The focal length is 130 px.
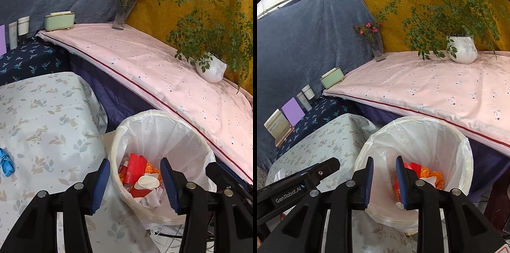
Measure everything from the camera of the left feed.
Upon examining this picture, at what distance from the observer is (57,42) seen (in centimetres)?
47.5

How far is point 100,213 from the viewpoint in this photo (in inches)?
6.36

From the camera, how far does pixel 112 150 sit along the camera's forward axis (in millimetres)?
223

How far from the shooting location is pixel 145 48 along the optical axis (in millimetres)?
581

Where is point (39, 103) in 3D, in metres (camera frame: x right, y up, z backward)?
(-0.210, 0.055, -0.262)

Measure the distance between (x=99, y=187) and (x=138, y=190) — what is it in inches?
10.89

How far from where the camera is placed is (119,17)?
0.748 meters

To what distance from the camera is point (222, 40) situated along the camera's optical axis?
1.332 feet

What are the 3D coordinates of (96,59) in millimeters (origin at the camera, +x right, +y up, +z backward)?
(-101, 221, -387)

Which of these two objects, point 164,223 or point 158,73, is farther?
point 158,73

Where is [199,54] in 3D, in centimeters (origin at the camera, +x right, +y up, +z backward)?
(33.8, 34.2, -48.0)

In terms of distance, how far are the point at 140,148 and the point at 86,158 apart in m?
0.211

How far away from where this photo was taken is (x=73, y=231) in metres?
0.043

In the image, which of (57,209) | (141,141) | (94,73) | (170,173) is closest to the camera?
(57,209)

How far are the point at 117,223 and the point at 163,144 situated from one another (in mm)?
270

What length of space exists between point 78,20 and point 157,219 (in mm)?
1191

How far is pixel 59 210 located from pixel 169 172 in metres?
0.085

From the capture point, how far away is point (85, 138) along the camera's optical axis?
237 mm

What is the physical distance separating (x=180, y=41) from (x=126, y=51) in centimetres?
26.0

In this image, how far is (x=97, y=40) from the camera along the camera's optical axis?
1.702 feet

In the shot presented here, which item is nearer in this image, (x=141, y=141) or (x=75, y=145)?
(x=75, y=145)

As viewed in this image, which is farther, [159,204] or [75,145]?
[159,204]

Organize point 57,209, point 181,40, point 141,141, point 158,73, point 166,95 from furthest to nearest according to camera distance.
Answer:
1. point 181,40
2. point 158,73
3. point 141,141
4. point 166,95
5. point 57,209
